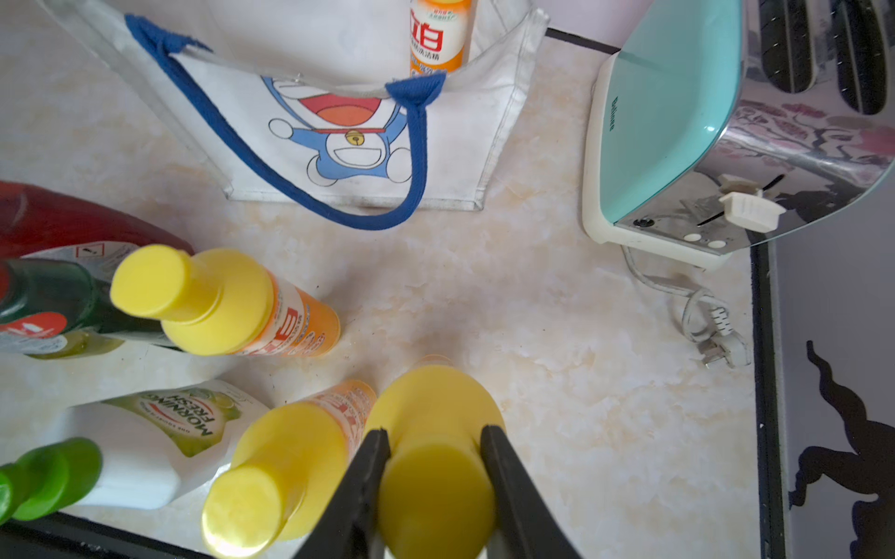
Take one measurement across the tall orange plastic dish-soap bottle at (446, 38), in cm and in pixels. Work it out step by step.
Real span ≈ 5.0 cm
Endpoints: (411, 38), (466, 38)
Apparent span = 466 - 411 = 55 px
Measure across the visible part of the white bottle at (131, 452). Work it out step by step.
Real span ≈ 7.5 cm
Endpoints: (122, 396), (141, 508)
Apparent span = √((141 - 122)² + (508 - 396)²) = 114 px
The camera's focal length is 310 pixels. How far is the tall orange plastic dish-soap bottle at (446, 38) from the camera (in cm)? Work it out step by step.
Distance from the camera = focal length × real span / apparent span = 310 × 5.0 / 55 = 28.2 cm
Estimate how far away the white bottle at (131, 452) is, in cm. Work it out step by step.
Distance from the camera = focal length × real span / apparent span = 310 × 7.5 / 114 = 20.4 cm
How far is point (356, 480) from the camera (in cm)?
7.2
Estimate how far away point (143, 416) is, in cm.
20.9
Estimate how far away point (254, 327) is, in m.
0.17
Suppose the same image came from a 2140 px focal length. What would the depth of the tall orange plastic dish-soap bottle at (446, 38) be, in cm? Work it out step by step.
Distance from the camera = focal length × real span / apparent span = 2140 × 5.0 / 55 = 194.5 cm
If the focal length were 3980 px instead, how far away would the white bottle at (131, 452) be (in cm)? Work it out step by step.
Distance from the camera = focal length × real span / apparent span = 3980 × 7.5 / 114 = 261.8 cm
